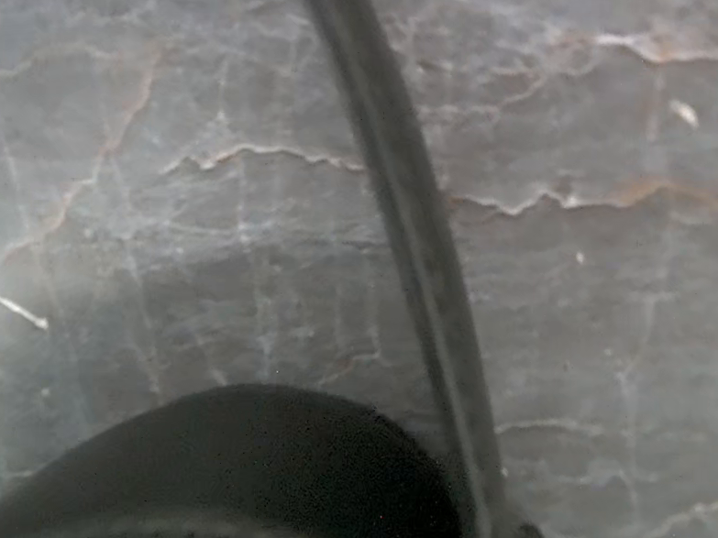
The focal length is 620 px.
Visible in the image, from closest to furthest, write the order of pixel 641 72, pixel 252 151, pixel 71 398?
pixel 641 72, pixel 252 151, pixel 71 398

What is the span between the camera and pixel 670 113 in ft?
0.261

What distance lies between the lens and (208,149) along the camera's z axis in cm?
10.3

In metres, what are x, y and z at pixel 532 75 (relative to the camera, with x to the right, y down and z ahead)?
(0.026, -0.027, 0.086)

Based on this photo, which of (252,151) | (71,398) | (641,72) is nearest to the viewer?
(641,72)

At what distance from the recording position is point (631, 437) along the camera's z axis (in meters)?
0.096

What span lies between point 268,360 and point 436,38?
2.24 inches

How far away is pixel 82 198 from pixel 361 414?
5.8 cm

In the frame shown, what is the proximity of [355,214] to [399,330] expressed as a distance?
18 mm

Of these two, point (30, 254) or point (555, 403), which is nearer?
point (555, 403)

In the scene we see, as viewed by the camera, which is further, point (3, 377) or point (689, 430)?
point (3, 377)

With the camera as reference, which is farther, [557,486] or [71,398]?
[71,398]

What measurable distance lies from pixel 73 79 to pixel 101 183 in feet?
0.053

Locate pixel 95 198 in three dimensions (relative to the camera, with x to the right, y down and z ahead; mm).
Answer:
(-43, -12, 112)

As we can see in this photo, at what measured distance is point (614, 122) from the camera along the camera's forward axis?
8.3 cm

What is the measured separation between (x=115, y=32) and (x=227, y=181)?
0.028 meters

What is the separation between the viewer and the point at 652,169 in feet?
0.272

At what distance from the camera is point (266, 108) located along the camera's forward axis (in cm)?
9.8

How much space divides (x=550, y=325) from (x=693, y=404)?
25mm

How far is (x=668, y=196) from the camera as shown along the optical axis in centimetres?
8.3

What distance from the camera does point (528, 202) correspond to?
9.1 cm

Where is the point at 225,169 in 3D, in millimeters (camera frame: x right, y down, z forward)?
(-21, -15, 103)

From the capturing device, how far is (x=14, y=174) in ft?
0.385
